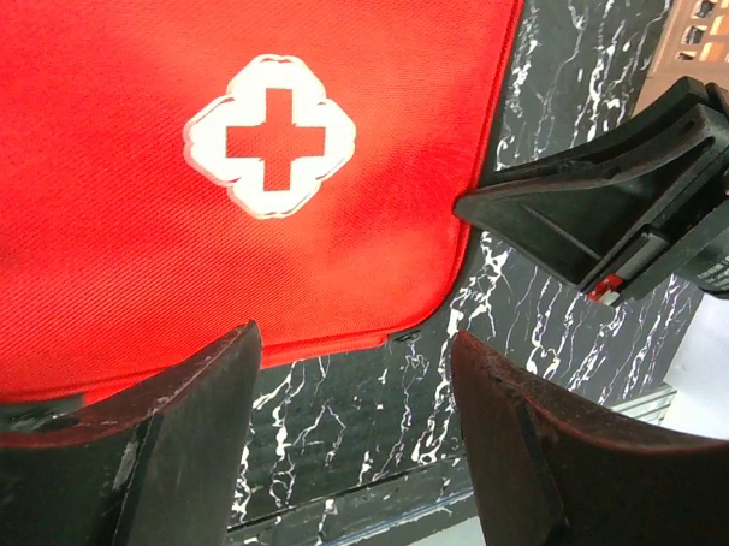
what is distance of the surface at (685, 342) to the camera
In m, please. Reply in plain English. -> Seen from the camera, the surface at (685, 342) lies at a depth of 0.791 meters.
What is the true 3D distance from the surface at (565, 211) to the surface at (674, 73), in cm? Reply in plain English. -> The estimated distance from the surface at (674, 73) to the surface at (565, 211) is 29.9 centimeters.
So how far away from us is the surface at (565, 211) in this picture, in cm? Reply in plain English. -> Relative to the camera, the surface at (565, 211) sits at a depth of 23.9 centimeters.
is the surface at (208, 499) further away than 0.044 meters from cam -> Yes
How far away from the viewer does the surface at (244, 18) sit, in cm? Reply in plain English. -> From the lens, the surface at (244, 18) is about 15.5 centimeters away.
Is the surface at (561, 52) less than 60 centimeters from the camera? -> Yes
